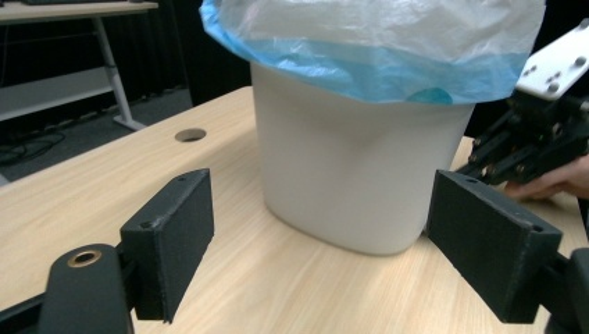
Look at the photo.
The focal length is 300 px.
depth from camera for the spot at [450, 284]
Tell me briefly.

Maybe 10.3 in.

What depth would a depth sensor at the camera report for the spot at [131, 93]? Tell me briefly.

Around 90.1 in.

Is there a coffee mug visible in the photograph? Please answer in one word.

No

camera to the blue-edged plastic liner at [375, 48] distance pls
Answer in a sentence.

I'd say 6.3 in.

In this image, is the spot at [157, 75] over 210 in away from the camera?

Nope.

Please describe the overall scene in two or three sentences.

A pale bin with a translucent, blue-edged liner stands on a light wood-grain table between the two dark jaws of a gripper. To the right, part of a hand is visible beside a black and white mechanical device. Another table stands in the background on a dark floor, with black cables lying nearby.

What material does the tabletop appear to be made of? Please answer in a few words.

Light-coloured wood or wood laminate.

